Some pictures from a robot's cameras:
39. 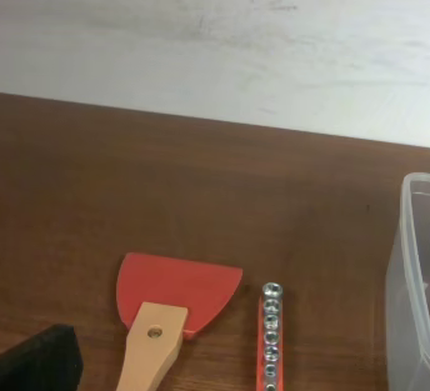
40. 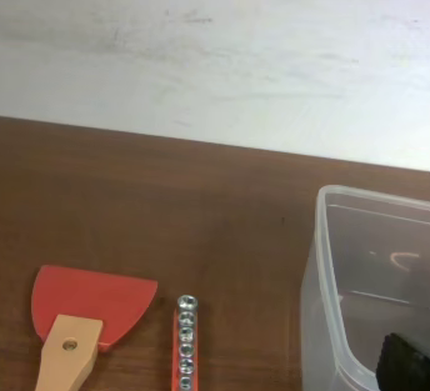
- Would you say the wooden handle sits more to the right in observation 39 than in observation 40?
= yes
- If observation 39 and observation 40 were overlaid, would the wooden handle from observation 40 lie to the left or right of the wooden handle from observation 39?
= left
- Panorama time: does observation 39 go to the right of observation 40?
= no
